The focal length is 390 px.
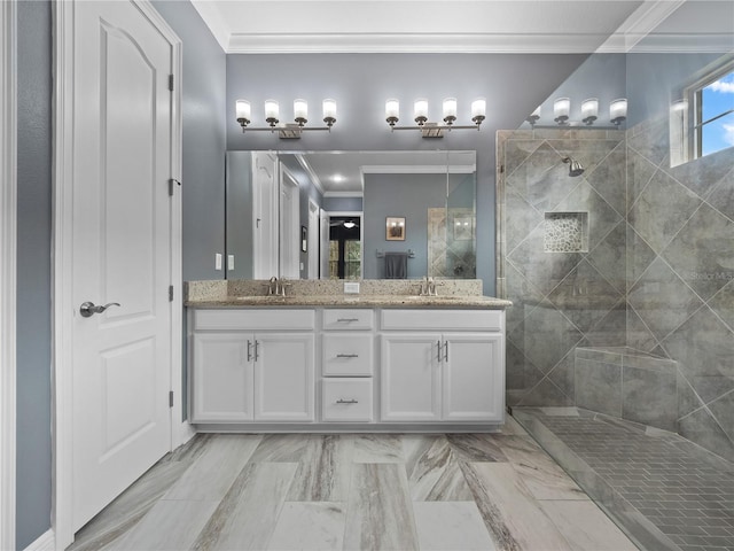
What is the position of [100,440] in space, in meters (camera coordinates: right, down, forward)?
(-1.10, 0.68, 1.59)

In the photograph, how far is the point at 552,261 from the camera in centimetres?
234

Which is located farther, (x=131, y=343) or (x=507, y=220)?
(x=507, y=220)

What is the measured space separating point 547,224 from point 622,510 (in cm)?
149

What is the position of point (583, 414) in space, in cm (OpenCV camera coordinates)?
(118, 76, 211)

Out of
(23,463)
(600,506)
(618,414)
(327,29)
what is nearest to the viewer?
(23,463)

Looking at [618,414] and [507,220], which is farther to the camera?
[507,220]

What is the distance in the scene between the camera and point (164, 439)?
2.04 m

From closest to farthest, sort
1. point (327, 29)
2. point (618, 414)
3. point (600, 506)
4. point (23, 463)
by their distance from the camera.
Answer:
point (23, 463), point (600, 506), point (618, 414), point (327, 29)

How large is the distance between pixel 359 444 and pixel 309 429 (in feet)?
1.13

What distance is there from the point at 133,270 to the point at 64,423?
2.23 ft

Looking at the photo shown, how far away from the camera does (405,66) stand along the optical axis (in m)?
2.83

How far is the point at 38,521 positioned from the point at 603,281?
265cm

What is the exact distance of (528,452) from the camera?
2.11 m

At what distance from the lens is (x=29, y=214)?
1.26 m

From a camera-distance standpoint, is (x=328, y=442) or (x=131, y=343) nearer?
(x=131, y=343)

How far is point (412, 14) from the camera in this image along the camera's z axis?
254 centimetres

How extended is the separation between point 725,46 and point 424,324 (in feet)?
5.80

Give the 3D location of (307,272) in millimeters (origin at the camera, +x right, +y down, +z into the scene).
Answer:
(-441, -21, 2879)

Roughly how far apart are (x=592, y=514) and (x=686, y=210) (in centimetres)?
135

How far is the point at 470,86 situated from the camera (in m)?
2.84

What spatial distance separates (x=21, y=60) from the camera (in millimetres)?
1231

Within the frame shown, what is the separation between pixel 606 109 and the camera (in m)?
2.04
